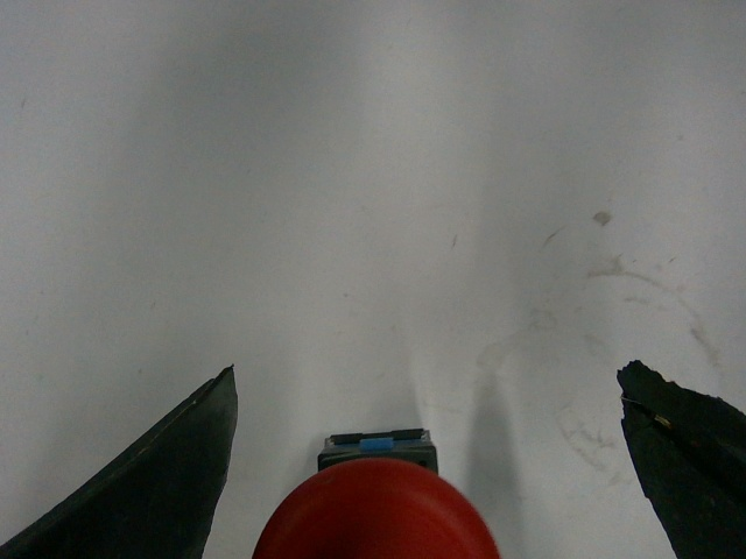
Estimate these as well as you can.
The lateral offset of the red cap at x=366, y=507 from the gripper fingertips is 0.5 in to the left.
